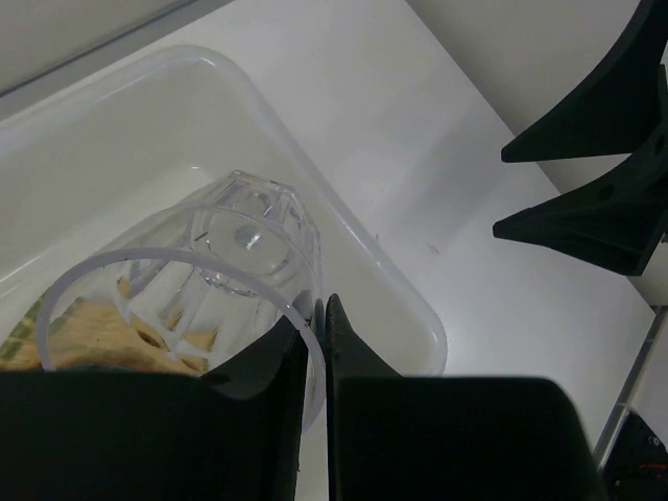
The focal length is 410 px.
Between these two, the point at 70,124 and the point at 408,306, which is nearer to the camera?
the point at 70,124

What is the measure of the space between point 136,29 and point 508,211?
0.473 metres

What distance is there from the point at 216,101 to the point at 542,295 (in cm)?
45.6

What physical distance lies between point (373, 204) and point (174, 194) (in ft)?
0.684

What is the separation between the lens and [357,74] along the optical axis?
1.599 ft

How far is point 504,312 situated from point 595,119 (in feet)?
1.019

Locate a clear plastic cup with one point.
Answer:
(209,266)

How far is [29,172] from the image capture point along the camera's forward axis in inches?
9.95

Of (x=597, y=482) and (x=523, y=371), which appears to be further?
(x=523, y=371)

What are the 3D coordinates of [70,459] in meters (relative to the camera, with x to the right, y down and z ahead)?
(-0.019, 0.015, 0.030)

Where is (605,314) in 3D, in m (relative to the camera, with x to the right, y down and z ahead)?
(0.380, 0.084, 0.568)

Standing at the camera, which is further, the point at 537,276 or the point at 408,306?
the point at 537,276

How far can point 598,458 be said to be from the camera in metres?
0.511

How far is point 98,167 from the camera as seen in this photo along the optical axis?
11.72 inches

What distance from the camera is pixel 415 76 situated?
0.521 metres

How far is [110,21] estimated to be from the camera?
14.60 inches

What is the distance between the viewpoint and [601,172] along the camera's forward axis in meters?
0.565

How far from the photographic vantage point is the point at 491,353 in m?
0.481
